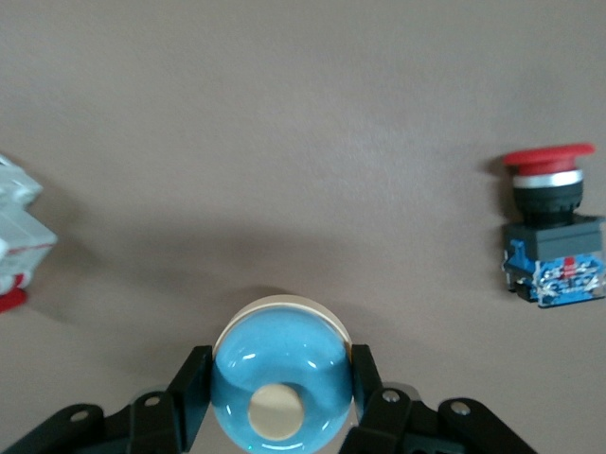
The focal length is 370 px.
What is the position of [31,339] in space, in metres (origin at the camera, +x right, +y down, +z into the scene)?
(-0.152, 0.061, 0.201)

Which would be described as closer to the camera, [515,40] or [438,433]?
[438,433]

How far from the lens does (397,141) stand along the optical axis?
0.195 meters

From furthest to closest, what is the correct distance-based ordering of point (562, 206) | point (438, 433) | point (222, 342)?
point (562, 206) → point (222, 342) → point (438, 433)

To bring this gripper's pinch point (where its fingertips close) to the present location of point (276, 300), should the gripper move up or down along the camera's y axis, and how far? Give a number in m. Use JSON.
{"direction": "up", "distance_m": 0.029}

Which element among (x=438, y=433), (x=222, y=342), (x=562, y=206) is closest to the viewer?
(x=438, y=433)

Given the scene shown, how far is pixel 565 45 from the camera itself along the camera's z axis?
0.192 metres

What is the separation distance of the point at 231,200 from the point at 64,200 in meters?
0.089

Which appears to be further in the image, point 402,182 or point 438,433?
point 402,182

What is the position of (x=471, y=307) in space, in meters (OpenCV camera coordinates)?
(0.093, 0.045, 0.204)

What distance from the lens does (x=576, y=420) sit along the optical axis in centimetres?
21.2

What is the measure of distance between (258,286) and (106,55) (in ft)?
0.473

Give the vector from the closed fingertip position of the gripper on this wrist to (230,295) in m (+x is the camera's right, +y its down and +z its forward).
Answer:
(-0.030, -0.023, 0.038)

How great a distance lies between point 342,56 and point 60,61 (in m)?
0.146

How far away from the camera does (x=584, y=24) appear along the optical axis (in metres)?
0.191

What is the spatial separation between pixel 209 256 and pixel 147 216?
0.131ft

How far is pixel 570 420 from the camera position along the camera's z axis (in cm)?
21.2

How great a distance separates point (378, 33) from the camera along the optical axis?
0.190 metres

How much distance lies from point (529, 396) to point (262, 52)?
0.800 ft

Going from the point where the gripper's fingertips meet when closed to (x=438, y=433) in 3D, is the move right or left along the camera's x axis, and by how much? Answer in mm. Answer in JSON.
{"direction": "right", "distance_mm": 49}

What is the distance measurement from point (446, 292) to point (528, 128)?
10.0cm

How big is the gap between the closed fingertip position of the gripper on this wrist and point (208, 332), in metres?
0.058

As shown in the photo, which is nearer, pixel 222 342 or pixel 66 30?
pixel 222 342

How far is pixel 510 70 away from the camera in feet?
0.633

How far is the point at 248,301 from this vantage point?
0.202m

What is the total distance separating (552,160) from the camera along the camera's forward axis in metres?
0.169

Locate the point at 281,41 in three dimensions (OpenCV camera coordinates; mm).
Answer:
(-12, -97, 189)
